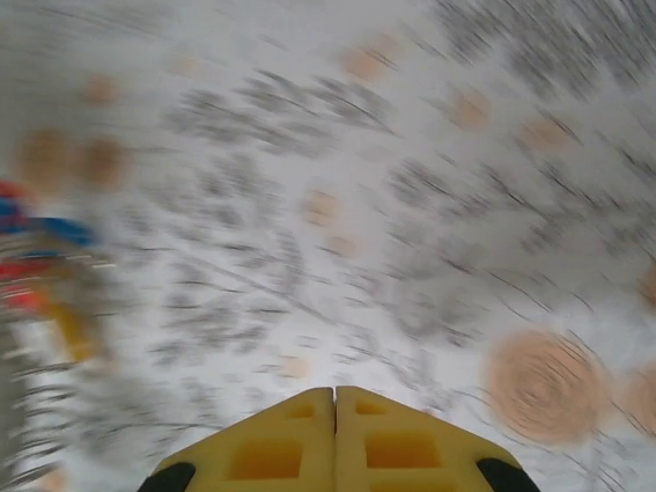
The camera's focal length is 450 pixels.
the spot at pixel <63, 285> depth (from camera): 22 cm
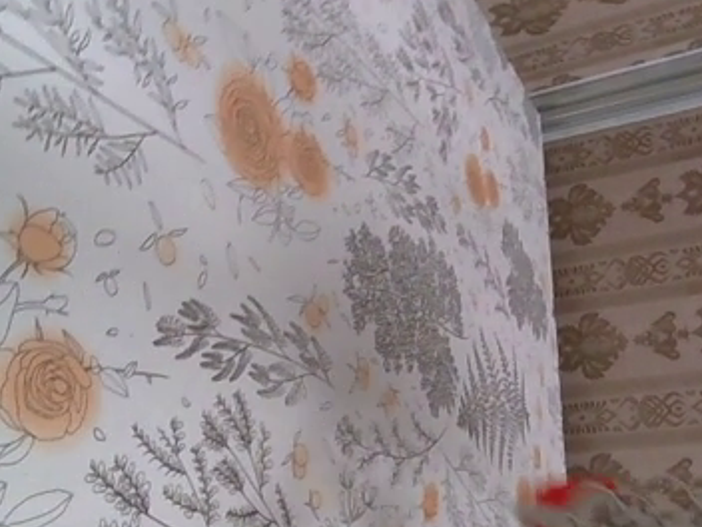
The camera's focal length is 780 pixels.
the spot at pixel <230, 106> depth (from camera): 31 cm
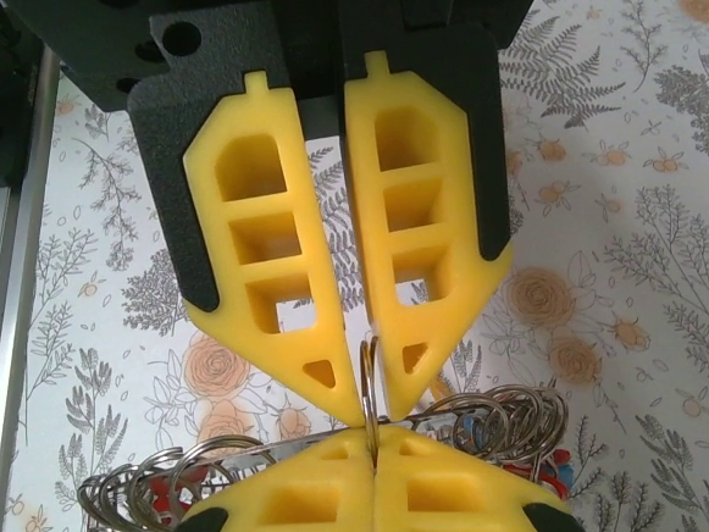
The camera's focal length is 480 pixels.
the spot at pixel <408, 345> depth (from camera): 9 cm
